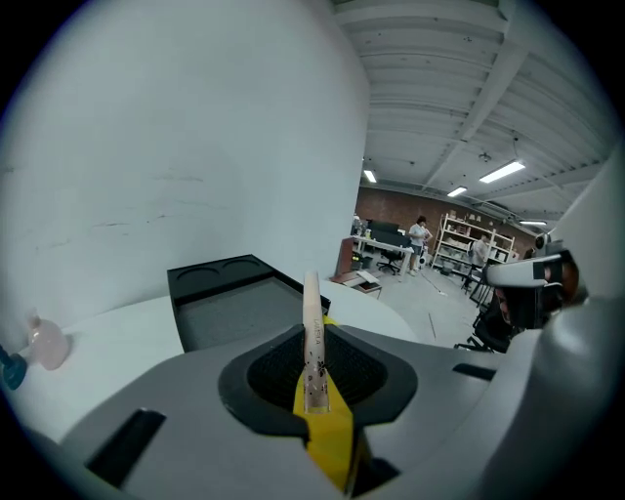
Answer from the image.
<question>How far are the point seen at (x=313, y=328) and the spot at (x=411, y=337) from each other, in cm? Reply in plain English.</question>
<answer>The straight-line distance between the point seen at (x=313, y=328) and the spot at (x=411, y=337) is 29.4 cm.</answer>
<question>Give the depth of the box seen at (x=229, y=303) relative to the camera. (in cm) Reply in plain English.</question>
<answer>By my estimate, the box seen at (x=229, y=303) is 21.1 cm from the camera.</answer>
<question>depth of the spot at (x=405, y=257)
(in cm) Reply in plain English.</question>
<answer>By my estimate, the spot at (x=405, y=257) is 324.8 cm from the camera.</answer>
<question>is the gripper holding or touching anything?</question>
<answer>it seems to have a thin, pale stick-like object with dark specks at its jaws.</answer>
<question>Between the point seen at (x=313, y=328) and the spot at (x=304, y=129), which is nearer the lens? Reply in plain English.</question>
<answer>Of the point seen at (x=313, y=328) and the spot at (x=304, y=129), the one nearer the lens is the point seen at (x=313, y=328).</answer>
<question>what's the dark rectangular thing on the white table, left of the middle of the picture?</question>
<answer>a black tray</answer>
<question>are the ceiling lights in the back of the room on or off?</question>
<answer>the ceiling lights are on.</answer>
